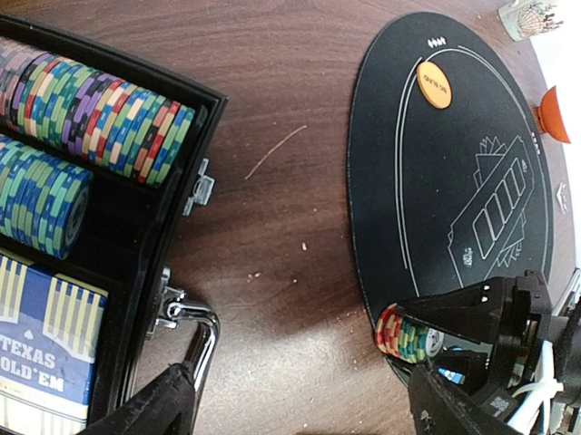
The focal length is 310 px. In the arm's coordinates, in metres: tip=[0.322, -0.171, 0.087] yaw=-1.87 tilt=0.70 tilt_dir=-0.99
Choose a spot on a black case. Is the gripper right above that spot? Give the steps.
Black case: at (120, 253)
Where the gripper would land: (236, 329)
Offset right in the image: about -0.063 m
Offset up in the image: about 0.041 m
Image right, in the arm's axes = (cos(yaw), sin(yaw)) = (cos(-1.87), sin(-1.87)) = (-0.295, -0.956)
Image up, in the arm's axes = (-sin(yaw), cos(yaw)) = (0.956, -0.295)
Move = offset right * image right + offset up * image up = -0.063 * (-0.295, -0.956) + 0.041 * (0.956, -0.295) = (0.058, 0.048) m
Goal = tip + move = (0.322, -0.171) + (0.058, 0.048) = (0.380, -0.123) m
Length of the move = sqrt(0.058^2 + 0.048^2) = 0.075 m
Lined up (within 0.02 m)? 0.075 >= 0.02, so no
